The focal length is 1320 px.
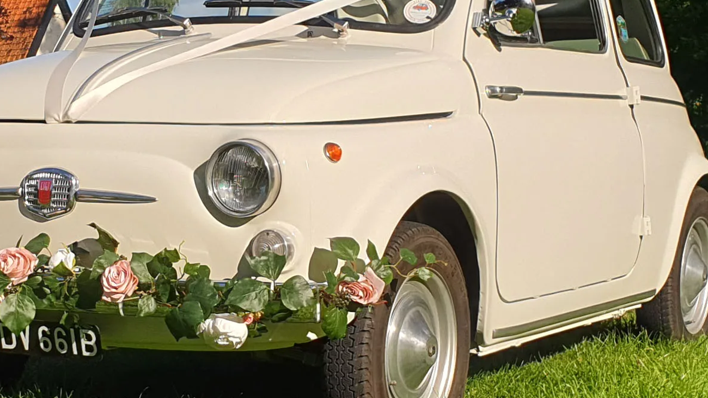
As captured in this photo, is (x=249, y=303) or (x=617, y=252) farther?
(x=617, y=252)

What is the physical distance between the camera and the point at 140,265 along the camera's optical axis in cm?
369

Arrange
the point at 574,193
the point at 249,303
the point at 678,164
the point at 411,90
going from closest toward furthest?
the point at 249,303 < the point at 411,90 < the point at 574,193 < the point at 678,164

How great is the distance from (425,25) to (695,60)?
53.9ft

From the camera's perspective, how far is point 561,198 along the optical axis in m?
5.02

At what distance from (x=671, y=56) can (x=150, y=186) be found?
59.8 feet

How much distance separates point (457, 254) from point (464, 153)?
0.38 meters

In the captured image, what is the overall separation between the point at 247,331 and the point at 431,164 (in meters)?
0.86

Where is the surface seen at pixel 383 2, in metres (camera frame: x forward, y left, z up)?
(4.98, -0.11, 0.74)

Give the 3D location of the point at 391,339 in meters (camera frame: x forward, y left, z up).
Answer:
(4.13, -0.12, -0.44)

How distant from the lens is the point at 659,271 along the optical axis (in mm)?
5963

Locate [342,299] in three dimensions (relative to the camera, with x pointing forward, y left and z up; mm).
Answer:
(3664, 31, -276)

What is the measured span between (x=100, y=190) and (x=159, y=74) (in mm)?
488

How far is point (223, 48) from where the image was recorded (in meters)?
4.49

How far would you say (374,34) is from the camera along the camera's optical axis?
4.75m

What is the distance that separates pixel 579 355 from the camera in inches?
231

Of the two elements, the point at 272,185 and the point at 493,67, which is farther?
the point at 493,67

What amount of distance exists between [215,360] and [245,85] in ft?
5.58

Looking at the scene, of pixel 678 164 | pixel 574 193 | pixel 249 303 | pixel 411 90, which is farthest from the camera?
pixel 678 164

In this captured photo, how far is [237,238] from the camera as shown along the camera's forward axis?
374 centimetres

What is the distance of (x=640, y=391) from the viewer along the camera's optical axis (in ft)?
15.9

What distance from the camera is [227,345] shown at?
145 inches
